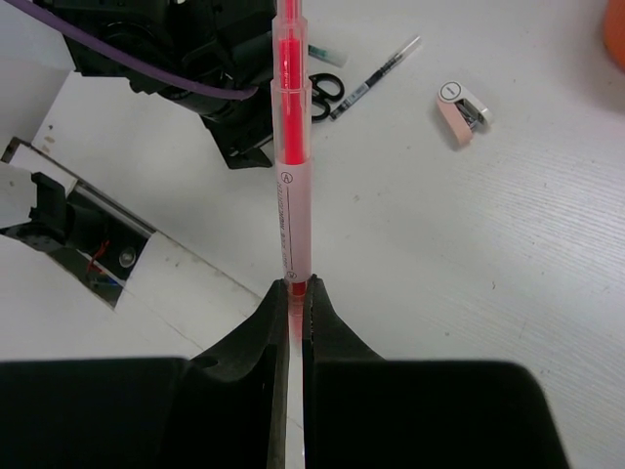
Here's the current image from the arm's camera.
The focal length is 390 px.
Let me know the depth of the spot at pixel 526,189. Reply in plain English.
Around 15.3 in.
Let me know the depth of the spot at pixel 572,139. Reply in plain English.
The spot at pixel 572,139 sits about 15.1 in away.
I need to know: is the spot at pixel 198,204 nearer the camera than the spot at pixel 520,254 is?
no
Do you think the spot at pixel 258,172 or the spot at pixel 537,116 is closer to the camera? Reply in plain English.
The spot at pixel 537,116, it seems.
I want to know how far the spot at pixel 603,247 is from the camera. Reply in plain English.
14.0 in or so.
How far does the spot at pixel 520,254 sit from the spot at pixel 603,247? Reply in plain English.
roughly 2.8 in
